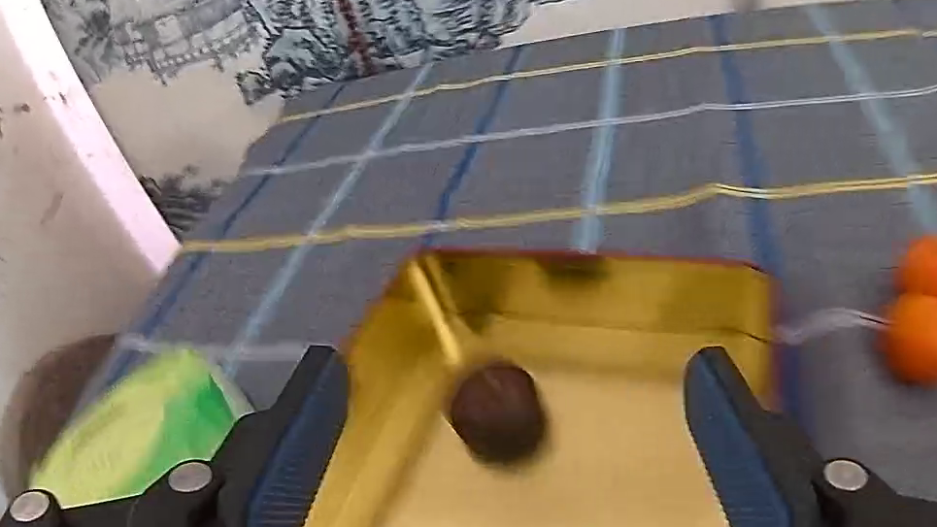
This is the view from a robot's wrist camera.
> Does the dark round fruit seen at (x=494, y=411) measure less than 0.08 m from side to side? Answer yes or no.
Yes.
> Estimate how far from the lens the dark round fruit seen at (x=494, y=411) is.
Approx. 0.237 m.
